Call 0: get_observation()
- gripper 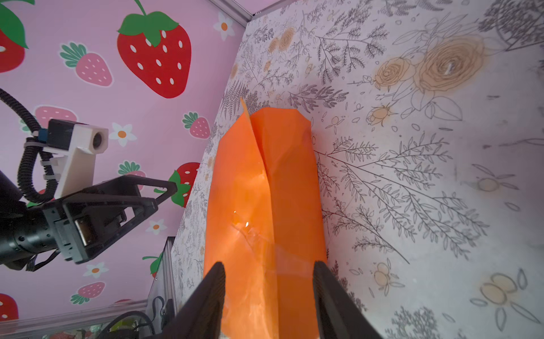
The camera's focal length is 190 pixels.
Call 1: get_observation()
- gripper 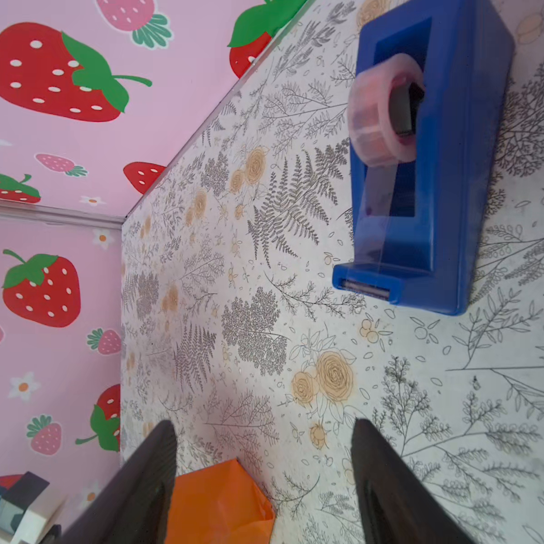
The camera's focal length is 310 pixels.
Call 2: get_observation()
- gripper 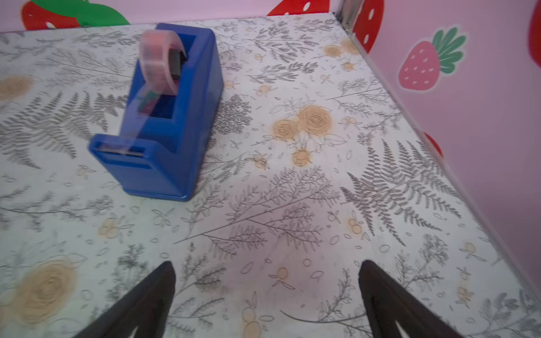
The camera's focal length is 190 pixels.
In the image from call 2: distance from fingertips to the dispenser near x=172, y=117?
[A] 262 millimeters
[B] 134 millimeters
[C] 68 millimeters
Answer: B
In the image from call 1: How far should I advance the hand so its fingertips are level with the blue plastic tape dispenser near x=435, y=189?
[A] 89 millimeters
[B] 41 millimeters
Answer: A
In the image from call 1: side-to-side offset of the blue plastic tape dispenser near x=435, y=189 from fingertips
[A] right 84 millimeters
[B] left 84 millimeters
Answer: A
